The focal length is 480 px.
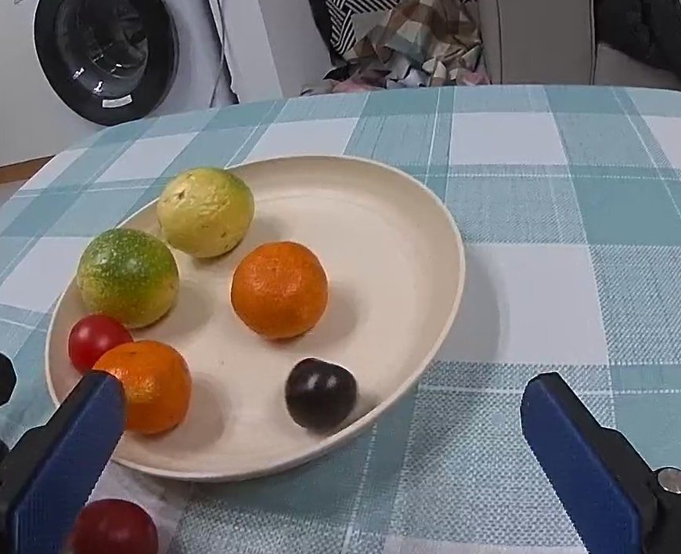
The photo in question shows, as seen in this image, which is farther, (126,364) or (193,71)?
(193,71)

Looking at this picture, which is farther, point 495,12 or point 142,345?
point 495,12

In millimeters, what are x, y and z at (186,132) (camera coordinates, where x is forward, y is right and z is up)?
(411, -141, 131)

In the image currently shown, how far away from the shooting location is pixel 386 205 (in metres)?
0.245

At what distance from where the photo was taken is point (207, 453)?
0.166m

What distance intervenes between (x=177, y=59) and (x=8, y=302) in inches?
37.88

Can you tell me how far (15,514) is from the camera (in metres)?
0.057

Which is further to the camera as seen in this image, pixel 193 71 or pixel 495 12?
pixel 193 71

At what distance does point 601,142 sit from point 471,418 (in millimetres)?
220

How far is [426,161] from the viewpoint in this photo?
0.297m

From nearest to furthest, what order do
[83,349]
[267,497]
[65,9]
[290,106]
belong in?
[267,497] → [83,349] → [290,106] → [65,9]

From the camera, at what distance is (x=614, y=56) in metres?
0.689

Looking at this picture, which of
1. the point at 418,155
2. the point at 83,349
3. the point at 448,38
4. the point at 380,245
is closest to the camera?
the point at 83,349

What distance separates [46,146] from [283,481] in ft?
5.618

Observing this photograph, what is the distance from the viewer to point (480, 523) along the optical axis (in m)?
0.136

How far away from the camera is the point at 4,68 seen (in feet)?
4.005

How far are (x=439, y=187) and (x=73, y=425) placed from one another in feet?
0.773

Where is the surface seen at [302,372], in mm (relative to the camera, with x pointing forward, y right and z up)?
(160, -13, -32)

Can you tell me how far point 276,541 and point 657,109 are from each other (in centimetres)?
38.0

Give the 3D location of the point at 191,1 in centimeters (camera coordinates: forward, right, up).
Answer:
(95.5, -34.8, 64.2)

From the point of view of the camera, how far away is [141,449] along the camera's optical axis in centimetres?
16.4

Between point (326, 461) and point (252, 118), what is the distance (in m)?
0.325

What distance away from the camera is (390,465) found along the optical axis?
158mm
